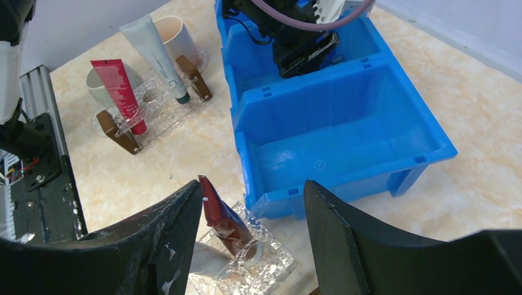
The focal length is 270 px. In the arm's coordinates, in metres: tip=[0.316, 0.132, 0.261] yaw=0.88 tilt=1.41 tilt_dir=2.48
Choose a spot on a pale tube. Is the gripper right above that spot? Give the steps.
Pale tube: pixel (140, 31)
Spot straight below the gripper: (290, 255)
Error right in the image ≈ -0.190 m
Error up in the image ≈ 0.292 m
Image right, in the arm's axes = (cos(yaw), sin(yaw)) = (cos(0.88), sin(0.88)) = (0.637, 0.771)
Image up, in the arm's axes = (-sin(yaw), cos(yaw)) = (-0.771, 0.637)
Move = error right × image right + error up × image up = -0.190 × (0.637, 0.771) + 0.292 × (-0.771, 0.637) = (-0.346, 0.040) m
New position = tip + move = (0.316, 0.132) + (-0.346, 0.040) = (-0.030, 0.172) m
Length of the move = √((-0.346)² + 0.040²) = 0.348 m
Lined up (within 0.02 m)? 0.348 ≥ 0.02, so no
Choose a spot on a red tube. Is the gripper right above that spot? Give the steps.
Red tube: pixel (109, 69)
Spot straight below the gripper: (290, 255)
Error right in the image ≈ -0.248 m
Error up in the image ≈ 0.252 m
Image right, in the arm's axes = (cos(yaw), sin(yaw)) = (cos(0.88), sin(0.88)) = (0.637, 0.771)
Image up, in the arm's axes = (-sin(yaw), cos(yaw)) = (-0.771, 0.637)
Move = error right × image right + error up × image up = -0.248 × (0.637, 0.771) + 0.252 × (-0.771, 0.637) = (-0.352, -0.031) m
New position = tip + move = (0.316, 0.132) + (-0.352, -0.031) = (-0.036, 0.101) m
Length of the move = √((-0.352)² + (-0.031)²) = 0.353 m
Lined up (within 0.02 m)? 0.353 ≥ 0.02, so no
